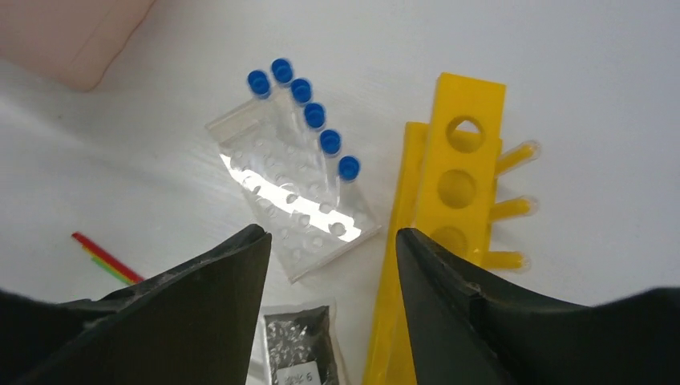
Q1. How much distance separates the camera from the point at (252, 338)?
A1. 12.8 cm

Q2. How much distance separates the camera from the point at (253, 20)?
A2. 30.6 cm

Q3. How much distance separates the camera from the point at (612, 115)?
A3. 29.1 cm

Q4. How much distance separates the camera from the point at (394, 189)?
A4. 28.0 cm

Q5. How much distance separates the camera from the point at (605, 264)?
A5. 27.0 cm

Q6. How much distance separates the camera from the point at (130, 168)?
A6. 28.3 cm

